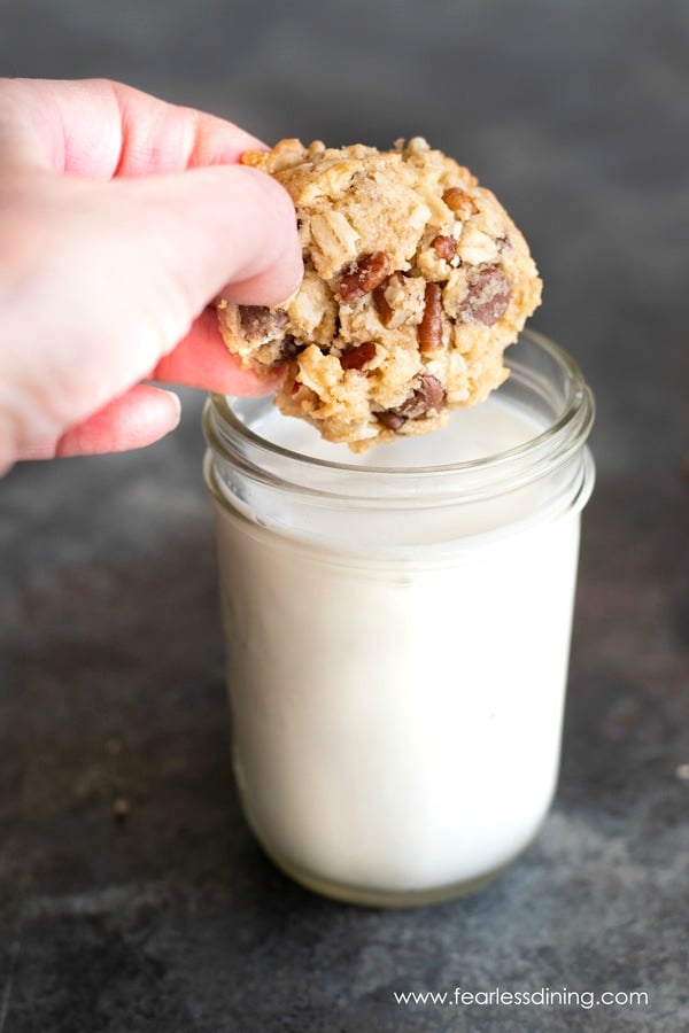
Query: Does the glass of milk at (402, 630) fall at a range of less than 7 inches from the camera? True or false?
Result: False.
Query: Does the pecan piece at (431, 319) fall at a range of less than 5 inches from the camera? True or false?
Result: False.
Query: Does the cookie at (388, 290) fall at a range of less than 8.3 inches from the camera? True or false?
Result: False.
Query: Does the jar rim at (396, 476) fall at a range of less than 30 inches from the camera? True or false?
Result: True.
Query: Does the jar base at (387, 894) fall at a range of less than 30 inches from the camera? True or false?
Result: True.
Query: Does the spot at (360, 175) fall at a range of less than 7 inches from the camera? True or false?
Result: False.
